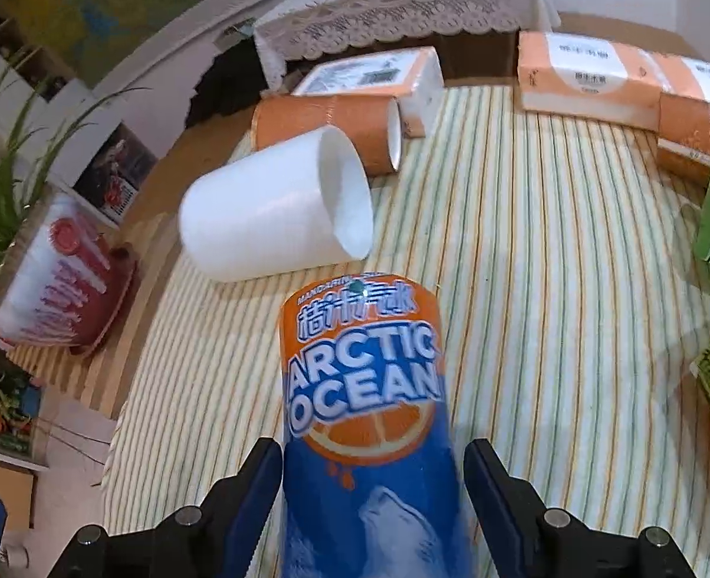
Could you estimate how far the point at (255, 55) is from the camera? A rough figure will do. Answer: 1.04 m.
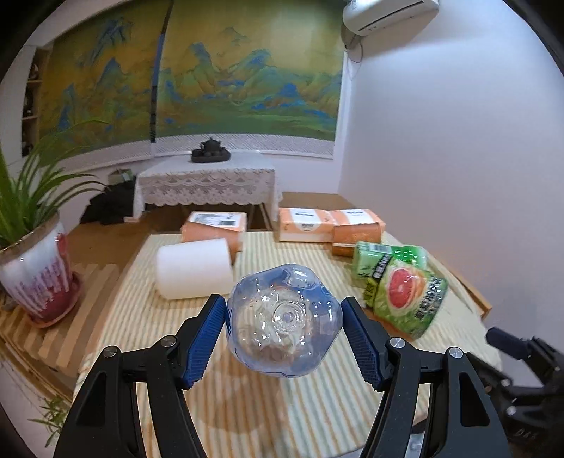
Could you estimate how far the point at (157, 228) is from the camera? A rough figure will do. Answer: 1.11 m.
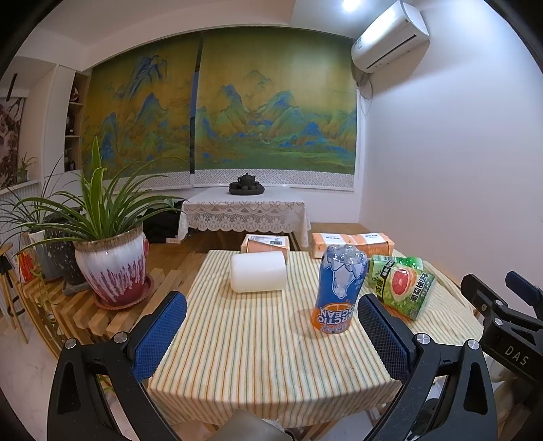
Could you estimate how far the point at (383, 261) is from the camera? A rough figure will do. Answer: 0.39 m.
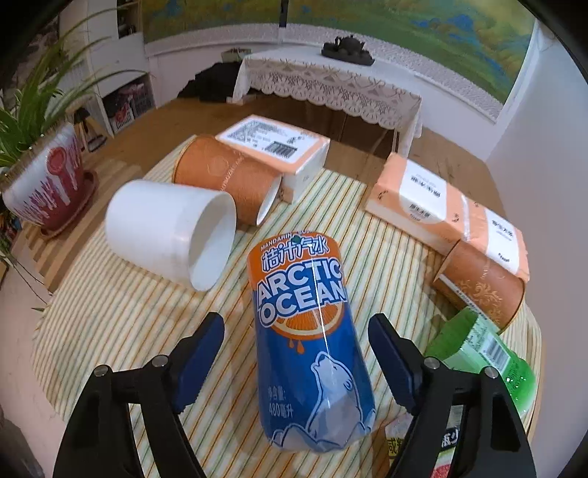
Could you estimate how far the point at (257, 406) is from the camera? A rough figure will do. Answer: 0.14 m.
